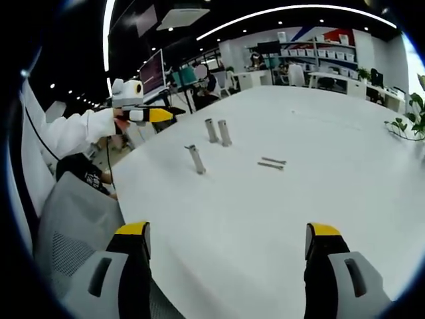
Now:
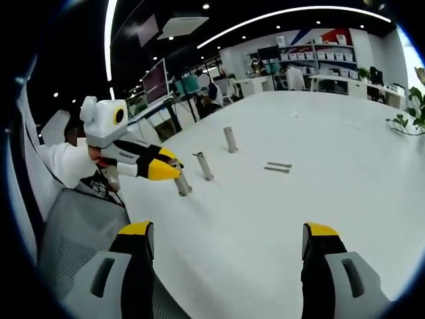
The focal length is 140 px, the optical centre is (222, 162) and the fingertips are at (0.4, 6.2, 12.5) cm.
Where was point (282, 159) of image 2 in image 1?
[277, 155]
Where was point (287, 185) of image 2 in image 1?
[281, 182]
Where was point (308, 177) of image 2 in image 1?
[303, 175]
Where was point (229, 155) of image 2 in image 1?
[223, 148]
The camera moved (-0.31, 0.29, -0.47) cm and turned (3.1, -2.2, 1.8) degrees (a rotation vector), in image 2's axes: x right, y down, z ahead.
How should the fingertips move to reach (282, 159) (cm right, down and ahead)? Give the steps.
In image 1: (277, 155)
Lens distortion: small
With the camera's turn undone = (277, 155) rotated by (-3.1, 2.2, -1.8) degrees = (283, 161)
Shift in y = 161 − 159 = 2 px, too small to triangulate
Estimated depth ≈ 28.4 cm
Right of the camera ≈ 13.0 cm
Down from the camera ≈ -0.6 cm
Offset = (right, down, depth) − fingertips = (13.0, -0.6, 28.4) − (0.4, 6.2, 12.5) = (12.6, -6.8, 15.9) cm
Between the fingers? no
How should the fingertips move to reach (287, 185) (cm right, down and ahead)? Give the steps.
In image 1: (281, 182)
Lens distortion: small
With the camera's turn undone = (281, 182) rotated by (-3.1, 2.2, -1.8) degrees = (289, 188)
Shift in y = 188 − 185 = 3 px, too small to triangulate
Estimated depth ≈ 22.2 cm
Right of the camera ≈ 11.4 cm
Down from the camera ≈ 4.0 cm
Offset = (right, down, depth) − fingertips = (11.4, 4.0, 22.2) − (0.4, 6.2, 12.5) = (11.0, -2.2, 9.7) cm
Between the fingers? no
